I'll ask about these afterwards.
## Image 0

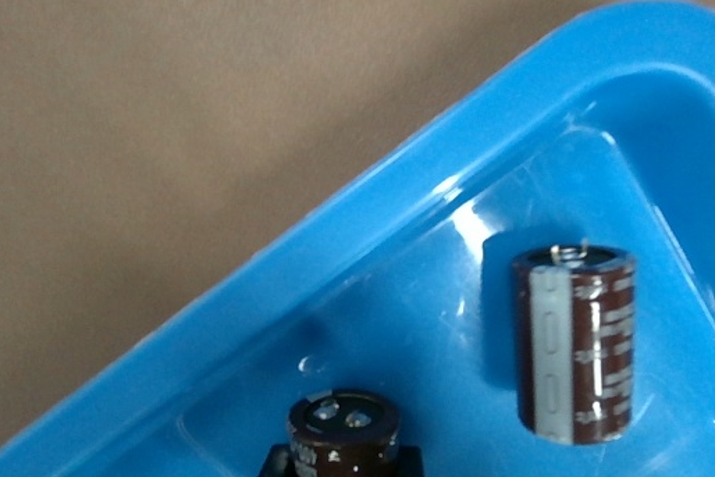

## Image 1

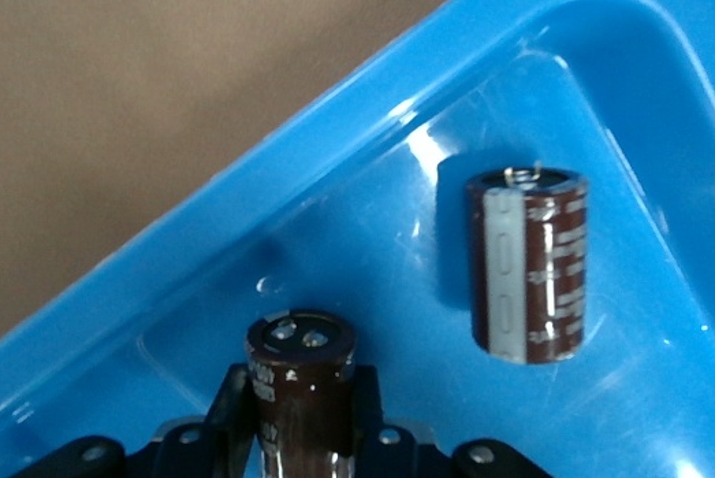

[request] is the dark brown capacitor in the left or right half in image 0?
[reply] right
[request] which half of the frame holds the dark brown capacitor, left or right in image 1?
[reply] right
